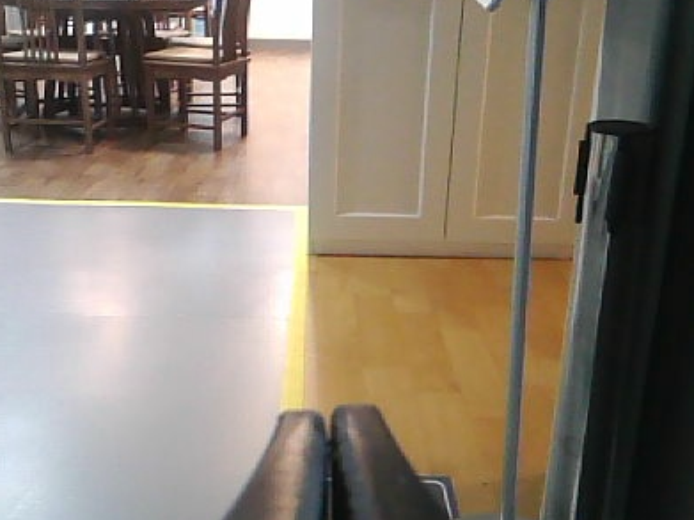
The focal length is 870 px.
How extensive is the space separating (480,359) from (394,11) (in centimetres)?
101.1

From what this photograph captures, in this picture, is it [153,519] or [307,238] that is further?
[307,238]

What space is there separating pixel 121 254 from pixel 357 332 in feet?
2.803

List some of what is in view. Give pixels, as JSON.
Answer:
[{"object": "sign stand", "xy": [526, 215]}]

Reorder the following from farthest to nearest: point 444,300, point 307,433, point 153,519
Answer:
point 444,300, point 153,519, point 307,433

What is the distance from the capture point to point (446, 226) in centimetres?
264.1

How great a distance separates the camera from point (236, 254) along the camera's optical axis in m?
2.624

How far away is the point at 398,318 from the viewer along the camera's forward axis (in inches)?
88.66

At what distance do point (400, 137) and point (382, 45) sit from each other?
0.268 meters

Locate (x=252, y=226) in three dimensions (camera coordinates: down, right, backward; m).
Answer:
(-0.108, -0.309, -2.851)

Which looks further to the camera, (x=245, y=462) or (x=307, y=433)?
(x=245, y=462)

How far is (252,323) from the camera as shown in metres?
2.176

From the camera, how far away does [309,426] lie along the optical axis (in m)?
0.112

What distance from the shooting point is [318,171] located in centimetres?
258.2

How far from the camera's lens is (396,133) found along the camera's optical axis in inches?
100.38

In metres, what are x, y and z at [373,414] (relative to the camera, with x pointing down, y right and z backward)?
(0.020, 0.003, -0.114)

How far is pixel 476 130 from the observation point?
8.356 ft

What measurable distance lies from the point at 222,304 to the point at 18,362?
1.737 ft
